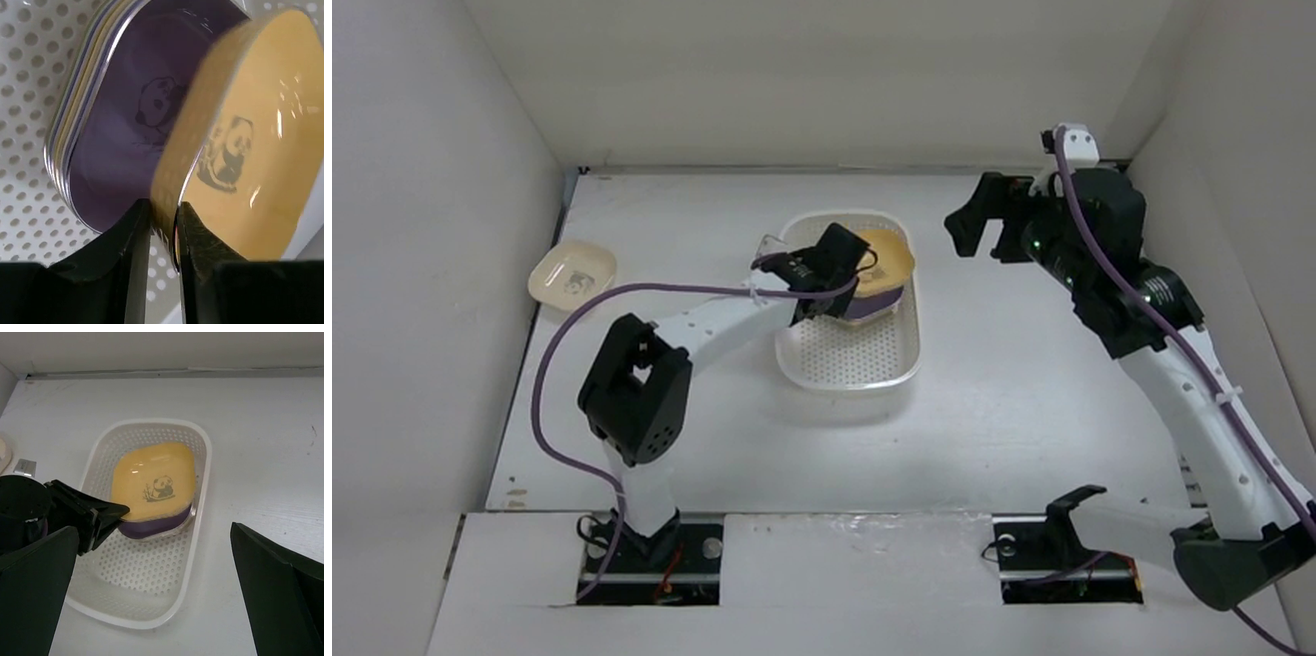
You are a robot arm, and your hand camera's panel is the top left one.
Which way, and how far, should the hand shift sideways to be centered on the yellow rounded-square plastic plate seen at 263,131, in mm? 63mm to the right, approximately.
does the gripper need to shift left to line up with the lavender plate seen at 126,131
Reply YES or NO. YES
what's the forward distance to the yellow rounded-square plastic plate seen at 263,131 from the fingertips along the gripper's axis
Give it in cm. About 6.7cm along the axis.
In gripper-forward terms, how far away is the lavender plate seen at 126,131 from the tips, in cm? Approx. 6.0cm.
